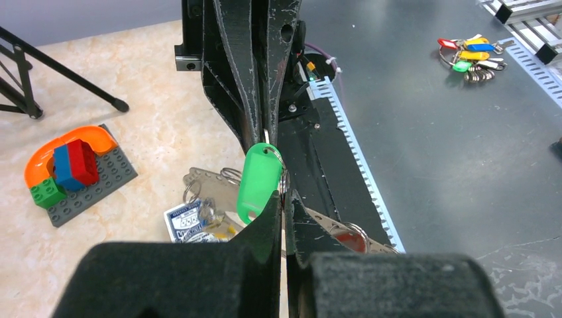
Q1. If the image were rotated 180 degrees in its own plane, which side of the red tag at 445,43 would the green tag at 262,171 be on, right or left?
A1. Right

Q2. To find the green tag at 262,171 in the image after spotting the red tag at 445,43, should I look right or left?
A2. Left

Q3. With scissors working up from the picture's bottom, which of the yellow tag at 467,55 or the green tag at 262,171 do they reach first?
A3. The green tag

Q4. In top-left-origin pixel coordinates, is the y of the green tag at 262,171 minus the y of the yellow tag at 467,55 negative or positive?
A4. Positive

